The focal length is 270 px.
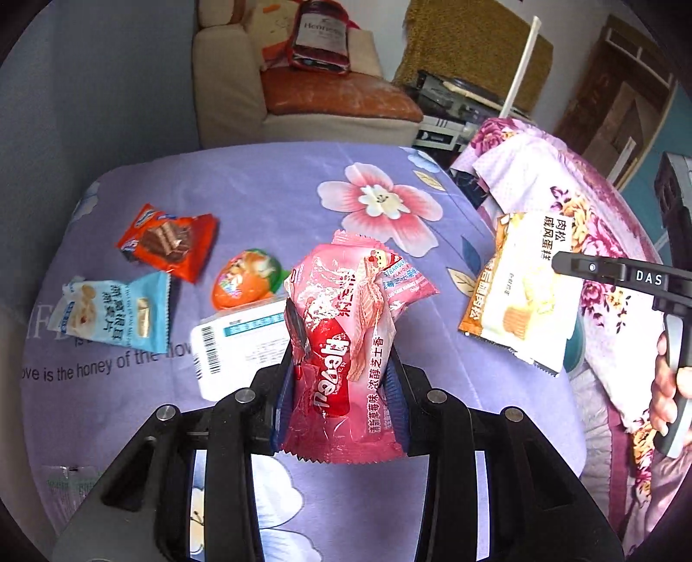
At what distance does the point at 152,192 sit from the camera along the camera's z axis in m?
0.266

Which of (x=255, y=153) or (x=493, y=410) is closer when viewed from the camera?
(x=493, y=410)

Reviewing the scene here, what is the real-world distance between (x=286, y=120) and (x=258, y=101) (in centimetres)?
12.4

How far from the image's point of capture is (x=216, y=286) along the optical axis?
0.210 meters

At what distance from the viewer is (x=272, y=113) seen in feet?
2.496

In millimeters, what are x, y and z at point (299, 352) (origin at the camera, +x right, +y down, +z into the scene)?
(-15, 28, 100)

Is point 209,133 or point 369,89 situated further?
point 369,89

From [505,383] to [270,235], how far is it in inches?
11.12

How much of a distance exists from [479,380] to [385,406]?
6.73 inches

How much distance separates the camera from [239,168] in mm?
314

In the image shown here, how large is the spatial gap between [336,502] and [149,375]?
173 millimetres

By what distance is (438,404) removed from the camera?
0.070 metres

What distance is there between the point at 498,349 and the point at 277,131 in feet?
2.979

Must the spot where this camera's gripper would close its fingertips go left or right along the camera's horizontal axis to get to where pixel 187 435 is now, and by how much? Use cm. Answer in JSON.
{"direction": "left", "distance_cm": 4.6}

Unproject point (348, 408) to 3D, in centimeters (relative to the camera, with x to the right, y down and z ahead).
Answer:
(0.4, 4.9, 9.5)

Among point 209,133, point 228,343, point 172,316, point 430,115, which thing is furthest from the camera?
point 430,115

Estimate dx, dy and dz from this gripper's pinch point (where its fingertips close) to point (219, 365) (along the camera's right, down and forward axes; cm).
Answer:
(-8.3, 2.5, 3.6)

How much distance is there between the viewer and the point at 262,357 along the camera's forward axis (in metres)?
0.176

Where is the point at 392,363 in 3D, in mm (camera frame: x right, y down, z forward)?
(21, 31, 97)

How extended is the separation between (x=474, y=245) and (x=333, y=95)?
797 mm

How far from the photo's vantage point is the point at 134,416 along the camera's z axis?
14.3 centimetres

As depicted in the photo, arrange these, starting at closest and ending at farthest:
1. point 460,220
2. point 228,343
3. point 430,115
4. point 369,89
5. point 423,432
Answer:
1. point 423,432
2. point 228,343
3. point 460,220
4. point 369,89
5. point 430,115

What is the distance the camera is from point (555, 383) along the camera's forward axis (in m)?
0.220

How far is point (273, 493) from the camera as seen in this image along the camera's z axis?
138mm

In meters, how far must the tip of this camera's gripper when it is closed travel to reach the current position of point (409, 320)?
0.124

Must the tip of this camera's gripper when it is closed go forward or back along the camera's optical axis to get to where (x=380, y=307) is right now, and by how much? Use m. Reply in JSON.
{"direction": "back", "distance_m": 0.028}
